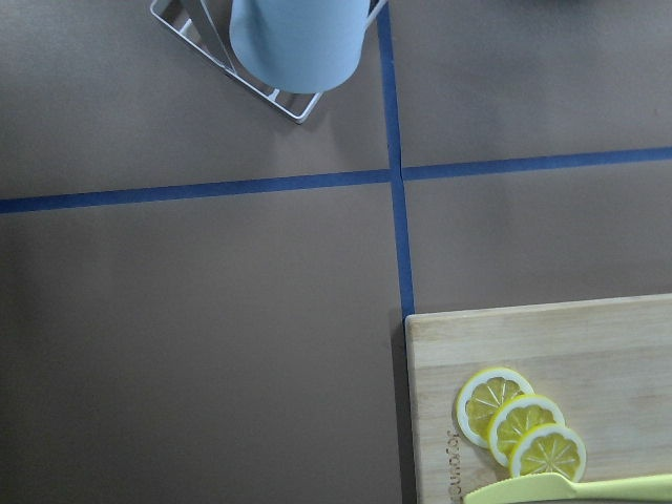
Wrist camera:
<question>How much distance separates the camera from pixel x=537, y=397? I need it in m. Return JSON.</question>
<answer>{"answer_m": 0.350}</answer>
<question>Give the 3D distance separating pixel x=537, y=397 and pixel x=163, y=100. I need it in m. Return JSON.</question>
<answer>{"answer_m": 0.347}</answer>
<question>the depth at pixel x=551, y=485? I need it in m. Return JSON.</question>
<answer>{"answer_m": 0.349}</answer>
<question>Give the depth of pixel x=641, y=285 relative to the camera. I need it in m. Return JSON.</question>
<answer>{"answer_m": 0.376}</answer>
